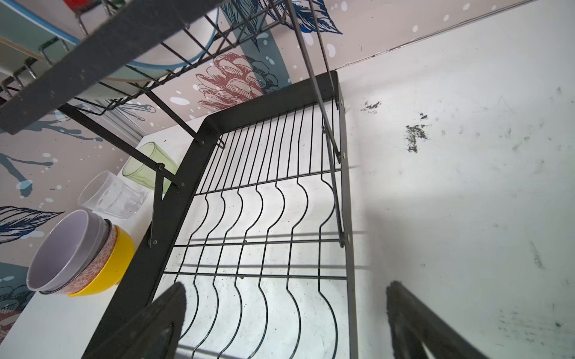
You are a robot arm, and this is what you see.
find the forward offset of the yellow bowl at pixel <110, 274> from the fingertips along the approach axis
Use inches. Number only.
6.6
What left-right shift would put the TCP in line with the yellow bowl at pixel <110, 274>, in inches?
11.2 to the left
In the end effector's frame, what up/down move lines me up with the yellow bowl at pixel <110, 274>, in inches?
7.7 down
